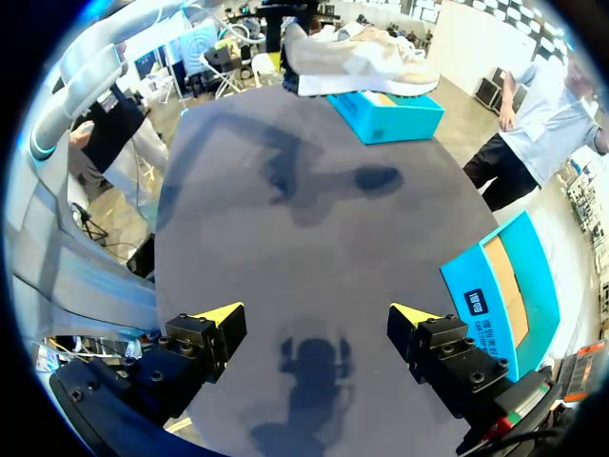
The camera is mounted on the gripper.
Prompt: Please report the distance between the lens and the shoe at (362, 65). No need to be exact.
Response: about 204mm

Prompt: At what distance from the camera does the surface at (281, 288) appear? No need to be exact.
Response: about 369mm

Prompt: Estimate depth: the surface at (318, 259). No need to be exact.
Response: about 398mm

